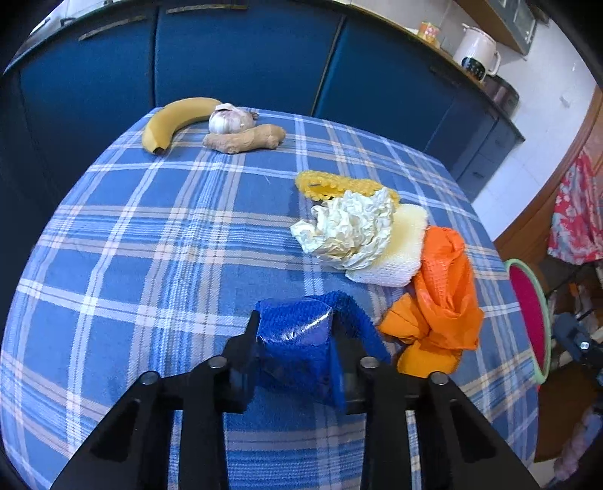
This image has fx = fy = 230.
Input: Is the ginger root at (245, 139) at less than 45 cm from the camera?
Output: yes
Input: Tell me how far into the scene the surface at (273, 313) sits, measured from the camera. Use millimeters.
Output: ~106 mm
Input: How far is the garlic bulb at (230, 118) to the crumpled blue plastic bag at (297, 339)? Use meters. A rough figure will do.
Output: ~0.24 m
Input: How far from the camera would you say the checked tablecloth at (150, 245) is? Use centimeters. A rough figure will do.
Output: ~14 cm
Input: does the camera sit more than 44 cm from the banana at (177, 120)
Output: no
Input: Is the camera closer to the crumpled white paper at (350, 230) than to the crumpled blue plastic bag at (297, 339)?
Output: no
